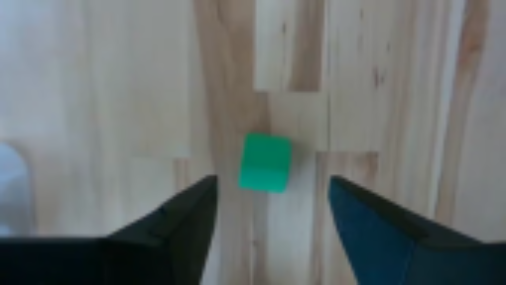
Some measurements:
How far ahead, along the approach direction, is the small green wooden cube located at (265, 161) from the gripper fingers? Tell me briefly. Something like 5.5 cm.
